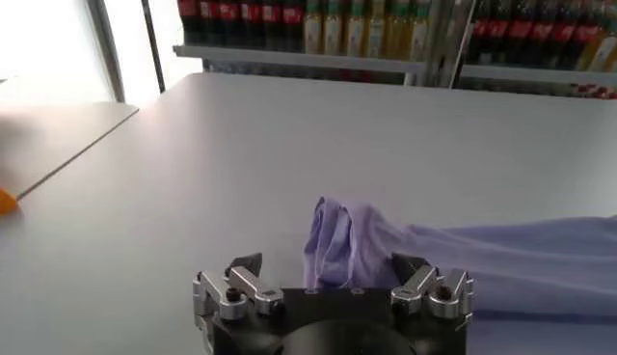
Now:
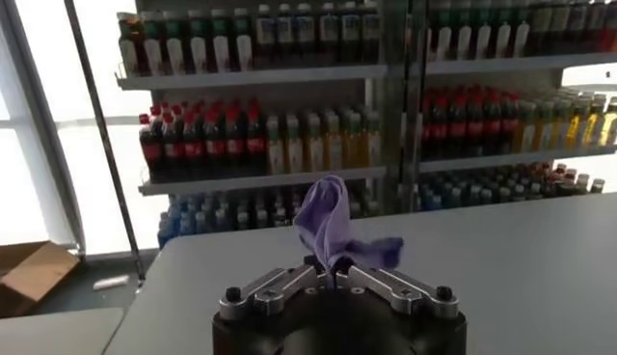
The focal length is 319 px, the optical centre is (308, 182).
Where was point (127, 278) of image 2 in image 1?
hidden
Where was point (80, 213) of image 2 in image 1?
[123, 79]
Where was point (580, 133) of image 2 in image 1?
out of view
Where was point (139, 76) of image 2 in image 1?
out of view
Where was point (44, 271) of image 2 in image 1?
hidden
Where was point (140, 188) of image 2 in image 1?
[174, 47]
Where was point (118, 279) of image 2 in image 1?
hidden
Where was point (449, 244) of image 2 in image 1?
[464, 112]
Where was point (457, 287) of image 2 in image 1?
[457, 140]
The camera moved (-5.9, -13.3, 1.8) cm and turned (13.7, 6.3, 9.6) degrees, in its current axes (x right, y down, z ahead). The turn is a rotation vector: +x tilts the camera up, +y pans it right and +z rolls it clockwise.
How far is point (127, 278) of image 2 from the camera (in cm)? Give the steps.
Same point in image 1: hidden, so can't triangulate
Depth ≈ 169.5 cm
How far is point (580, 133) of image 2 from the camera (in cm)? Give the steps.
Same point in image 1: out of view, so can't triangulate
Depth ≈ 125.0 cm
